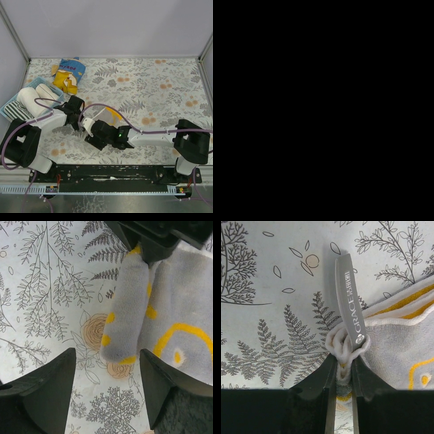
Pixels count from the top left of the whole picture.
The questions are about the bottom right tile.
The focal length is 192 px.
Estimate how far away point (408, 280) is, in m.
0.13
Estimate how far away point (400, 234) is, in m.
0.11
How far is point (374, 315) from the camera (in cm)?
13.8
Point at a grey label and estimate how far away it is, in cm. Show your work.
Location: (348, 296)
Edges: (339, 257), (358, 348)
Apparent size = √((358 - 339)² + (348 - 257)²) = 93 px
Actual size ≈ 5.8 cm
Distance from the camera = focal length · actual size / apparent size = 192 · 5.8 / 93 = 12.0 cm
